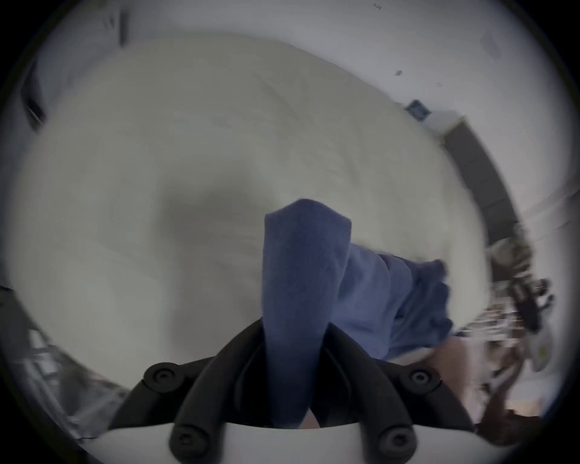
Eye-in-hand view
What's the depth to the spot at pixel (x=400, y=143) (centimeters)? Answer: About 42.0 cm from the camera.
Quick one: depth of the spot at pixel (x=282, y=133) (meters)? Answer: Depth: 0.236 m.
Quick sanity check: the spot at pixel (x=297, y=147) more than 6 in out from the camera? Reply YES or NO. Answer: YES
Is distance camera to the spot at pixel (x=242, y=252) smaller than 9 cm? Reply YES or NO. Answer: NO
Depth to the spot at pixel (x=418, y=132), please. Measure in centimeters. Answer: About 62.7 cm.
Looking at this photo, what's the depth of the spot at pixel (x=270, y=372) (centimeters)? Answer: About 7.1 cm from the camera.
